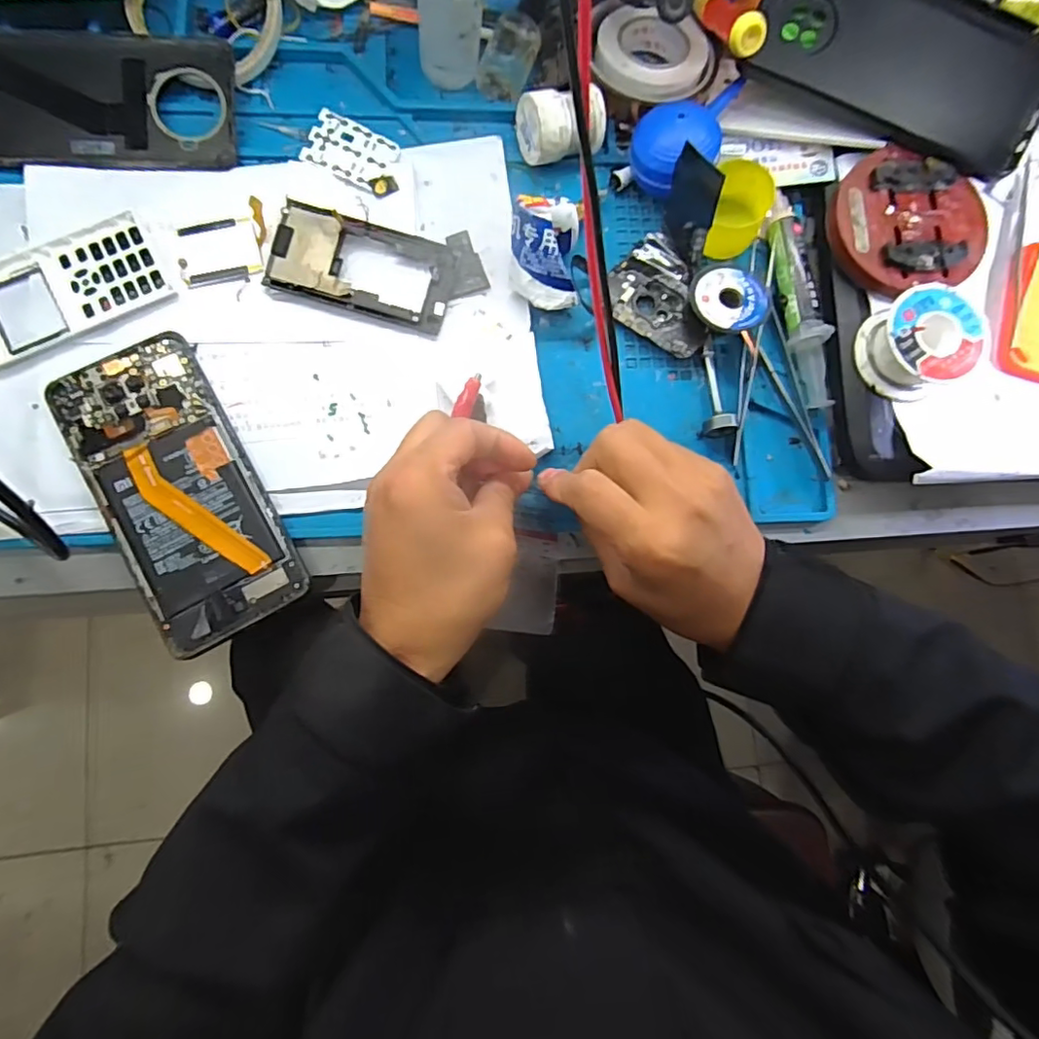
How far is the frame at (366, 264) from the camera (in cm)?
32.3
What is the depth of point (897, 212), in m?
0.32
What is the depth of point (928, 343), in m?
0.29
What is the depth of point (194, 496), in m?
0.29
